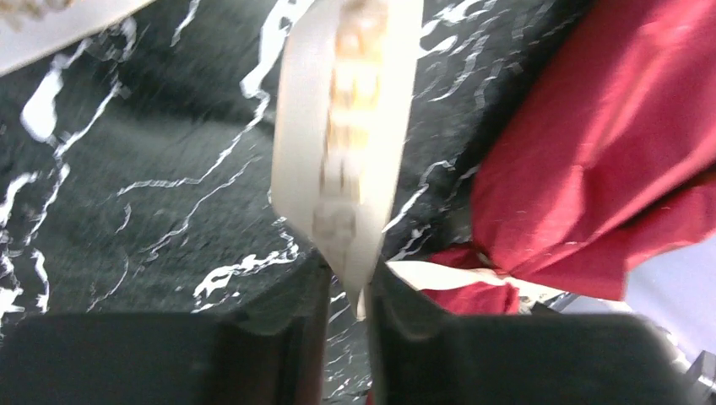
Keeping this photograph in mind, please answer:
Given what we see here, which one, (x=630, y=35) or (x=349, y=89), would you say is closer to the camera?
(x=349, y=89)

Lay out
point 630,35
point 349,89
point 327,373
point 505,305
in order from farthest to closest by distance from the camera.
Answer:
point 327,373, point 505,305, point 630,35, point 349,89

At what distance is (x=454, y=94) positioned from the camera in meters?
0.202

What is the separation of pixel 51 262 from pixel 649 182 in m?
0.300

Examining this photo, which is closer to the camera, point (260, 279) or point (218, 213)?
point (218, 213)

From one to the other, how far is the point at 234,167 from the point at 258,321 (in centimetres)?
11.2

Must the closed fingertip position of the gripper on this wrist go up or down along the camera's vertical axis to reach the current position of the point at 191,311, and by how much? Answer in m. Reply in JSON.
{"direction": "down", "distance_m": 0.048}

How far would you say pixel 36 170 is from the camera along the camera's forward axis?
13.1cm

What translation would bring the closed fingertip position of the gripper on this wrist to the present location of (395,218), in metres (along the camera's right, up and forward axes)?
(0.034, 0.009, 0.109)

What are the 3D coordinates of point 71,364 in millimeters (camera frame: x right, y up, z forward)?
(-24, -13, 30)

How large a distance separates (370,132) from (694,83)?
0.184 metres

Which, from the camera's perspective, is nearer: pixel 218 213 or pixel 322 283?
pixel 322 283

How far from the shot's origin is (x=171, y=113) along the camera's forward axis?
13.9 cm

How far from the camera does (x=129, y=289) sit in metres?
0.190

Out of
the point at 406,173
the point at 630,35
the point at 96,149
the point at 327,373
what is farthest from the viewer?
the point at 327,373

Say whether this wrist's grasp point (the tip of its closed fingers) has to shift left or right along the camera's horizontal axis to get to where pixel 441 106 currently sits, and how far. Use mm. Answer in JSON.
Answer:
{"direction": "right", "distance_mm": 53}

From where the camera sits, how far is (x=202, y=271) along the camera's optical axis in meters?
0.205

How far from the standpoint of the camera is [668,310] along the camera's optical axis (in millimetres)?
704

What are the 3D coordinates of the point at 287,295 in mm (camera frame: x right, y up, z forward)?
(-16, -22, 89)

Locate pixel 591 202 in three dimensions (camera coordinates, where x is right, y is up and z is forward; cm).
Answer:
(13.9, 0.2, 20.9)

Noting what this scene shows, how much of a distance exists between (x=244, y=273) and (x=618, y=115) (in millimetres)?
225

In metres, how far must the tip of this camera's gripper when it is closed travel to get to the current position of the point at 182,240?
0.090

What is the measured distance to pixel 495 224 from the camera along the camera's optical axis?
229 millimetres

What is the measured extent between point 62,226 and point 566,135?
0.240m

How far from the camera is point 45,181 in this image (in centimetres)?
13.5

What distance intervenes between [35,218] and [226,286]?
0.105 m

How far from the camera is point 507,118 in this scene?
23.9cm
